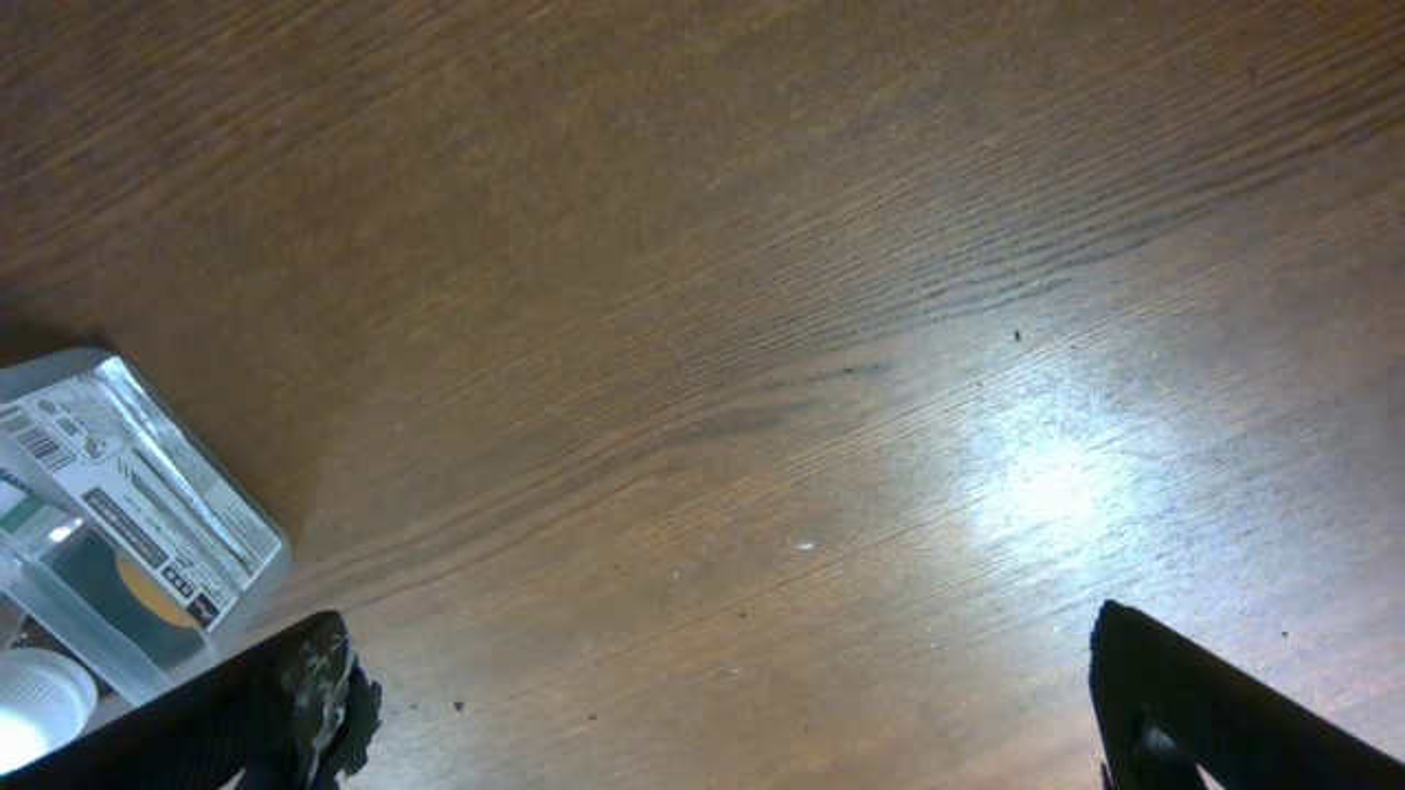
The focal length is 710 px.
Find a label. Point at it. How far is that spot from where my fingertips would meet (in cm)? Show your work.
Where the fingertips would meet: pixel (694, 654), depth ≈ 9.5 cm
Label: pixel (91, 426), depth ≈ 22.9 cm
Forward = object depth - fingertip depth = 22.9 - 9.5 = 13.4 cm
Right of the fingertips ≈ -19.6 cm
Down from the fingertips ≈ -2.4 cm
Total distance = sqrt(forward^2 + right^2 + down^2) = sqrt(13.4^2 + (-19.6)^2 + (-2.4)^2) = 23.9 cm
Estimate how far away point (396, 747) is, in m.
0.34
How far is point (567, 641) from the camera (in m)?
0.32
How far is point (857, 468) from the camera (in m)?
0.30
